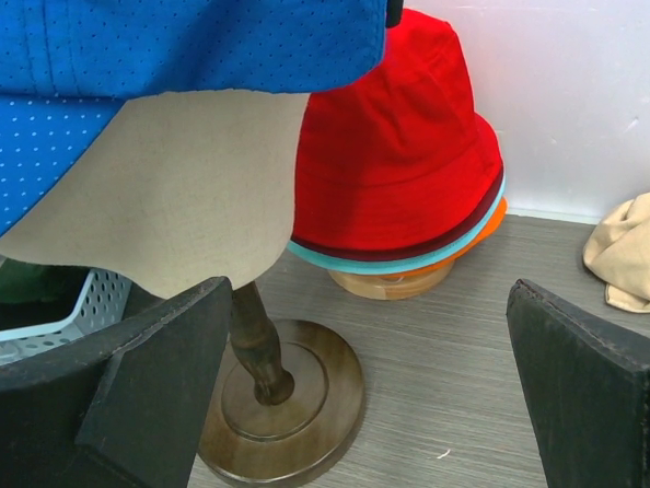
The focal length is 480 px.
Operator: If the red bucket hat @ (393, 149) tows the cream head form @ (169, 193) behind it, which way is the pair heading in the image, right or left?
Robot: right
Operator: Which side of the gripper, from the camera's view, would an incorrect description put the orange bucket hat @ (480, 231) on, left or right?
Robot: left
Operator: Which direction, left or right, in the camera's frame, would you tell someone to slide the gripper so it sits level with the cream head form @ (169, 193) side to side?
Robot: left
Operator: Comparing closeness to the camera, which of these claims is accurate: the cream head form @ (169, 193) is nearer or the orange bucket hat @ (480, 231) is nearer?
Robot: the cream head form is nearer
